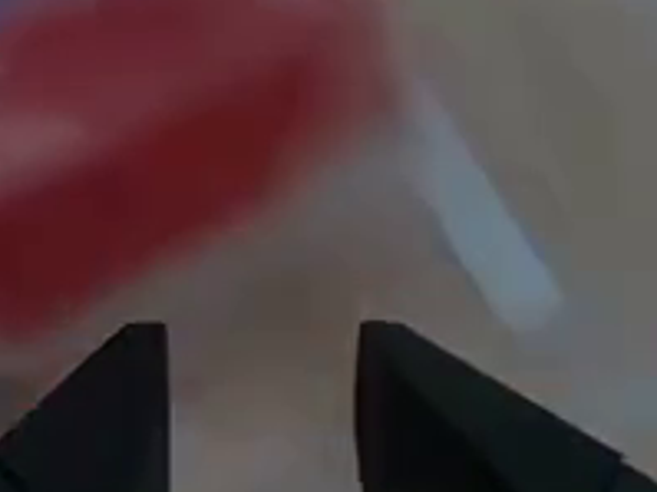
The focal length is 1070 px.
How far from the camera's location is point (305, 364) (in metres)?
0.19

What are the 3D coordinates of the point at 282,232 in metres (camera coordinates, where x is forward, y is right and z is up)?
(0.201, -0.009, 0.003)

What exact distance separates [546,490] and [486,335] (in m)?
0.12

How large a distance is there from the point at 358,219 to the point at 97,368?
11.4 centimetres

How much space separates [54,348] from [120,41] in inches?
2.63

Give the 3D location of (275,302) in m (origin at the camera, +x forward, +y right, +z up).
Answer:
(0.196, -0.010, -0.010)

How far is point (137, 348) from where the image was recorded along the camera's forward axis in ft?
0.31

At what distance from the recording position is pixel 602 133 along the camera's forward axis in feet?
0.67

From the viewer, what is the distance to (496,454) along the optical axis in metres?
0.08

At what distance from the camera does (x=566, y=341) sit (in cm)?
19.2

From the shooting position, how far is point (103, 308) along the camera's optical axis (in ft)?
0.65

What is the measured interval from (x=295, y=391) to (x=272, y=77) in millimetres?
57

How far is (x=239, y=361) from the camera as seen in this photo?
192mm

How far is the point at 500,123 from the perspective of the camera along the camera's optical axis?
0.21 metres

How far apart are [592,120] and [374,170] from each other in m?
0.04

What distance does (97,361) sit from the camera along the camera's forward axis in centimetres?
9.3

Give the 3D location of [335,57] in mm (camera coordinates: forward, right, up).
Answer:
(167, 0, 29)

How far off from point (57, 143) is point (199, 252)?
0.05 meters
